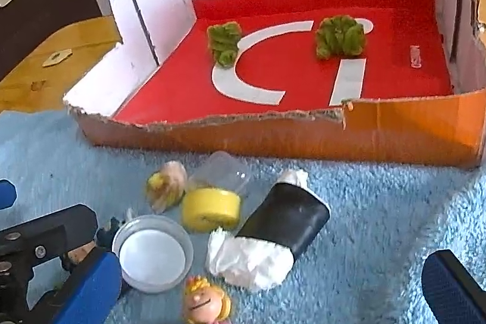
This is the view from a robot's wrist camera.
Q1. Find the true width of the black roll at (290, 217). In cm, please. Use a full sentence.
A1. Edge to edge, the black roll at (290, 217) spans 3.0 cm.

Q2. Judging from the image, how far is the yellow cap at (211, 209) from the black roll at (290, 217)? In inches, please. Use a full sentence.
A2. The 3D distance between the yellow cap at (211, 209) and the black roll at (290, 217) comes to 1.5 in.

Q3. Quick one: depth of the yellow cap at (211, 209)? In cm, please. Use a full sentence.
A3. The distance between the lens and the yellow cap at (211, 209) is 17.2 cm.

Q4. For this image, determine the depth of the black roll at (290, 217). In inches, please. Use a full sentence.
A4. In this image, the depth of the black roll at (290, 217) is roughly 6.6 in.

